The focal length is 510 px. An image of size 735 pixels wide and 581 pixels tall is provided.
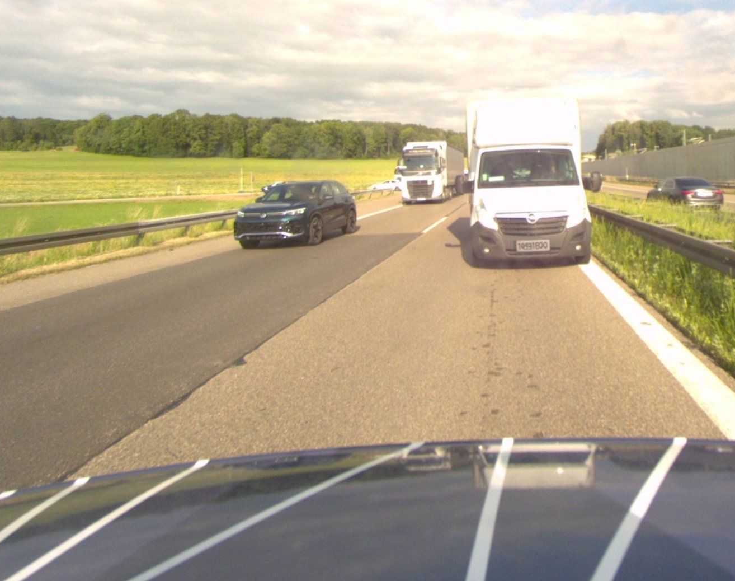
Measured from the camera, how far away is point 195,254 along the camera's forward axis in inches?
564

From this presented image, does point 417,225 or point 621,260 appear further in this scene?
point 417,225

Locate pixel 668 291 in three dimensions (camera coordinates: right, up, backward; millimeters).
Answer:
(3486, -102, -5396)

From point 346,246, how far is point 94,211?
48617 millimetres

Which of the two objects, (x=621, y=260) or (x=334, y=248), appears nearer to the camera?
(x=621, y=260)

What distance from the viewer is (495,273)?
28.5 ft

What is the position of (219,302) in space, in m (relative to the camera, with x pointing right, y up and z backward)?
(-1.95, -0.10, -8.29)

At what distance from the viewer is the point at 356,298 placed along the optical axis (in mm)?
7730

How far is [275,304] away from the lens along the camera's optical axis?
783 cm

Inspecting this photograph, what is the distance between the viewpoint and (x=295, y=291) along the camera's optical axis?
862 centimetres

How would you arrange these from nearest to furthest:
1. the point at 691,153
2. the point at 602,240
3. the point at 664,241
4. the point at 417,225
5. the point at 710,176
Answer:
the point at 664,241 < the point at 602,240 < the point at 417,225 < the point at 710,176 < the point at 691,153

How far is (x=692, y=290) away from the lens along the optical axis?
5.22m

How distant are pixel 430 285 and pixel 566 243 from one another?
2254 mm

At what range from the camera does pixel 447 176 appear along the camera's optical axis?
32.1 meters

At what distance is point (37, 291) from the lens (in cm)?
1077

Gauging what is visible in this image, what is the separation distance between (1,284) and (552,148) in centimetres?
1034

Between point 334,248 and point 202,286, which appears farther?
point 334,248

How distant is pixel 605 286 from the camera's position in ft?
22.6

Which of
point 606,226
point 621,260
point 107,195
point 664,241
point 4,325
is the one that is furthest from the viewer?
point 107,195

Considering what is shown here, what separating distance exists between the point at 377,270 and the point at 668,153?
74562mm

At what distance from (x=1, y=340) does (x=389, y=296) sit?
4.39 meters

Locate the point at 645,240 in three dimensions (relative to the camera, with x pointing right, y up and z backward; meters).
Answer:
(4.43, 0.67, -7.41)

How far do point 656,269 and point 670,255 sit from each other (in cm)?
47
